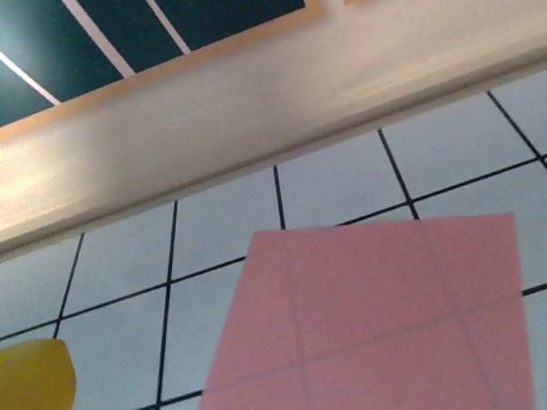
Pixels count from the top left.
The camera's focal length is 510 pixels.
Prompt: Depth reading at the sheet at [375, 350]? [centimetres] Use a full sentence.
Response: The distance from the camera to the sheet at [375, 350] is 30.9 centimetres.

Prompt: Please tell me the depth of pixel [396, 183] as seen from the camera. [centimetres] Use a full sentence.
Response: The depth of pixel [396, 183] is 39.5 centimetres.

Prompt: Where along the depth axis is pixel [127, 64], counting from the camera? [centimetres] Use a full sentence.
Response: In camera coordinates, pixel [127, 64] has a depth of 43.4 centimetres.

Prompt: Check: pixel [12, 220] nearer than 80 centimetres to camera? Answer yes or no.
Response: Yes.

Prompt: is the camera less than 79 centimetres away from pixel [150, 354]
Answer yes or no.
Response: Yes.

